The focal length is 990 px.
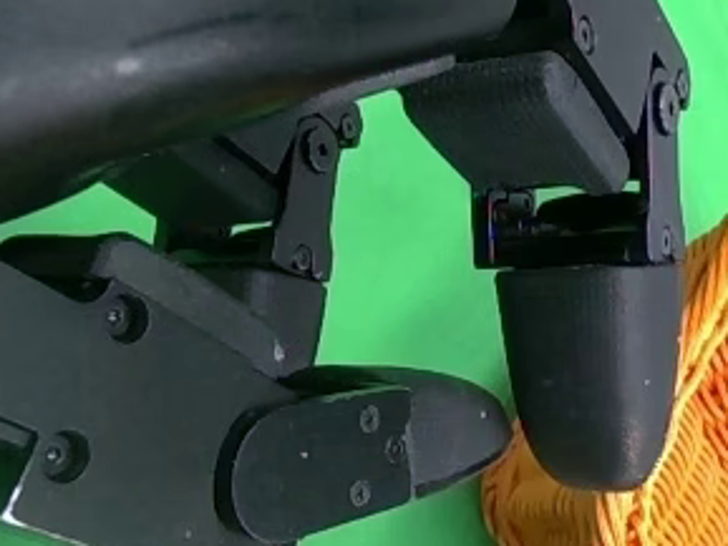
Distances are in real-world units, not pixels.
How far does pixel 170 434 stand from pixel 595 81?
6.6cm

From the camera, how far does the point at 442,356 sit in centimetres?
34.0

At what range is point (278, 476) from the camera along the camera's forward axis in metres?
0.10

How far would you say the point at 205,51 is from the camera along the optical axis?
6.7 centimetres

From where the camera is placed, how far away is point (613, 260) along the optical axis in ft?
0.44

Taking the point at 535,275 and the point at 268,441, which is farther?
the point at 535,275

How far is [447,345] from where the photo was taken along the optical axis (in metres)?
0.34

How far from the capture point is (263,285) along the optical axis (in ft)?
0.40

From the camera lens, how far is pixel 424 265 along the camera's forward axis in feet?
1.10

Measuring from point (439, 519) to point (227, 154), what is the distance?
236 millimetres

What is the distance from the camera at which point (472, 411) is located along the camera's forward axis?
0.424 ft

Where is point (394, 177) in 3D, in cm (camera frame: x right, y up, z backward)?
(1.1, 3.1, -32.9)

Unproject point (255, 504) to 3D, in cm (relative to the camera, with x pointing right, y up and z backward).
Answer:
(-1.0, -2.3, -9.9)

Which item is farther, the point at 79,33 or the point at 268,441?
the point at 268,441

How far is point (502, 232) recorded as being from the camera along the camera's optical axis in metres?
0.14

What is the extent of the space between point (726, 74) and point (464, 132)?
0.40m

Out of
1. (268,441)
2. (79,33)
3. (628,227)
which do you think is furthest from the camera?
(628,227)

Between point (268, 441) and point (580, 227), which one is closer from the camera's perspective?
point (268, 441)

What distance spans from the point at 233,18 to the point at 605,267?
0.08m

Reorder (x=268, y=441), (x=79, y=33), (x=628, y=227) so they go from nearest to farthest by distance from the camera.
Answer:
(x=79, y=33) < (x=268, y=441) < (x=628, y=227)

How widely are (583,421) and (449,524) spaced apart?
212 mm

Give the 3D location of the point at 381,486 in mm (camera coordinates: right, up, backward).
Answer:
(2, -24, -113)
